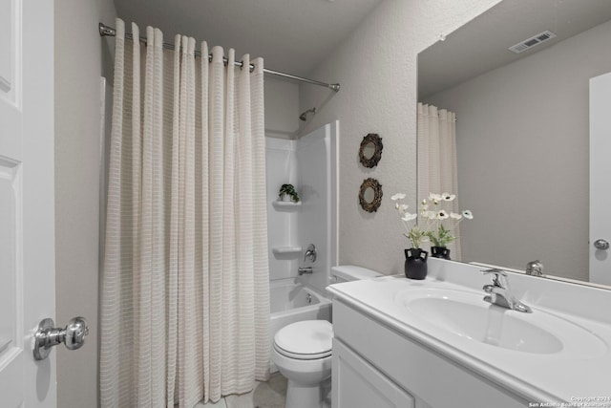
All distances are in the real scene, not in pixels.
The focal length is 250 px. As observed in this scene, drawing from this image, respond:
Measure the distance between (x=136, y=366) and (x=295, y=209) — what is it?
181 centimetres

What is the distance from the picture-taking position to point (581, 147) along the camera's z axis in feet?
2.70

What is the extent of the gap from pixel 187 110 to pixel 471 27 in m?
1.52

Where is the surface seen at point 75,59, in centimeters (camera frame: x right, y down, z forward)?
(-92, -58, 101)

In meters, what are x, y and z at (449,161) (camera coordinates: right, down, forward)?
(0.72, -0.21, 1.25)

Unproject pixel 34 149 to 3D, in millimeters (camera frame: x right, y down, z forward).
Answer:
(-557, -112, 517)

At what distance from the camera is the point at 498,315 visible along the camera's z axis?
829mm

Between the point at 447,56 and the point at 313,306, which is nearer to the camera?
the point at 447,56

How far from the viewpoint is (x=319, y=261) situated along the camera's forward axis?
229 centimetres

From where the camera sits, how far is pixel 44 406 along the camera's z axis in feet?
1.70

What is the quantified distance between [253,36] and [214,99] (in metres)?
0.78

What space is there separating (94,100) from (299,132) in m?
1.84

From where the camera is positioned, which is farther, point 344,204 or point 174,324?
point 344,204

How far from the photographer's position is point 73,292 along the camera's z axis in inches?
38.5

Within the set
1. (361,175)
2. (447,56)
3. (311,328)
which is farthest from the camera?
(361,175)

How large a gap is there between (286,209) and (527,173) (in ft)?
6.78

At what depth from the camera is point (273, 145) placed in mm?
2666

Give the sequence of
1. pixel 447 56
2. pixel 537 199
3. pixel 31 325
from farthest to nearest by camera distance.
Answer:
1. pixel 447 56
2. pixel 537 199
3. pixel 31 325

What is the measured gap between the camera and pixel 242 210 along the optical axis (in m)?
1.61

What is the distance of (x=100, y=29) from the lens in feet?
4.32

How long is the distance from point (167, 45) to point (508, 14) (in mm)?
1702

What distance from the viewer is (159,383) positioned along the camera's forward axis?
137cm
